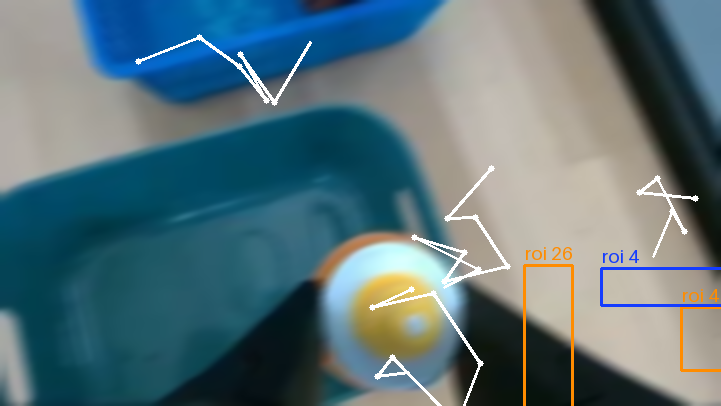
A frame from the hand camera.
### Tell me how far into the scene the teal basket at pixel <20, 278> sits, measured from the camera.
176 mm.

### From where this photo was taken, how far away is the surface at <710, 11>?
1365 mm.

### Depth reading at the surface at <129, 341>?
206 mm.

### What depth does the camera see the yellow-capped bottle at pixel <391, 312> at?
86 mm.

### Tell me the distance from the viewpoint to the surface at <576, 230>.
248 mm.

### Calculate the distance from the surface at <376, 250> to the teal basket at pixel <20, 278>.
151 mm.

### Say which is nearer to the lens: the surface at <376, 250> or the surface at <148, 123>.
The surface at <376, 250>.

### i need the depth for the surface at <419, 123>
250 mm.

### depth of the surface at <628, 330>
239 mm.

